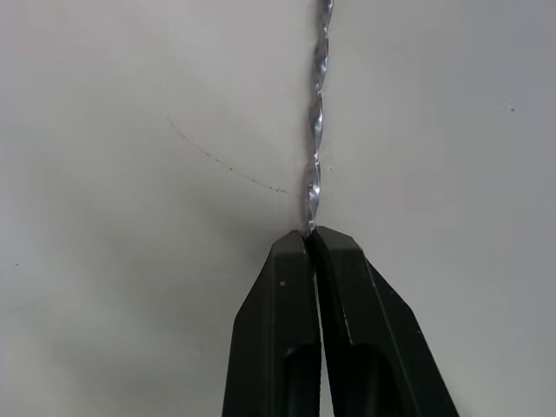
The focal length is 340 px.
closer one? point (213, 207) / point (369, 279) point (369, 279)
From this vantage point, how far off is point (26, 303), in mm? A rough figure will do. 96
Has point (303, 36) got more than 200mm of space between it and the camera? no
